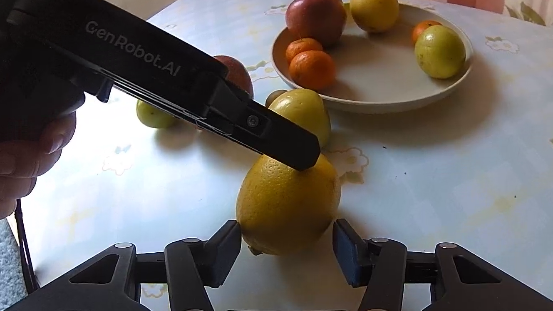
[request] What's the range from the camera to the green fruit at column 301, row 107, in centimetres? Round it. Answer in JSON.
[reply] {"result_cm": 20}
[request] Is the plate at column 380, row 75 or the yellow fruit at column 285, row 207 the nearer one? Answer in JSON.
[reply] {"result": "yellow fruit"}
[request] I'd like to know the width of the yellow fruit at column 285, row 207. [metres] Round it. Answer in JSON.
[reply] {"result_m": 0.05}
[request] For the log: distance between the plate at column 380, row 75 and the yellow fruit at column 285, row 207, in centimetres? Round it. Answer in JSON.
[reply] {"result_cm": 19}
